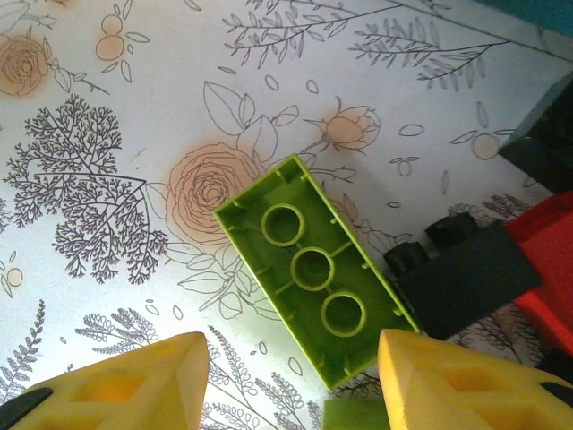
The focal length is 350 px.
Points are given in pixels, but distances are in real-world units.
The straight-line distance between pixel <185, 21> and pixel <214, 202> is 7.5 centimetres.
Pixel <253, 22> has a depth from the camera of 13.6 centimetres.
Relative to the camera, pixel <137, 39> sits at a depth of 14.3 centimetres.
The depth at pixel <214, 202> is 13.2 centimetres.
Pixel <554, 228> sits 8.7 centimetres from the camera.
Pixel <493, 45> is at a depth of 12.3 centimetres.
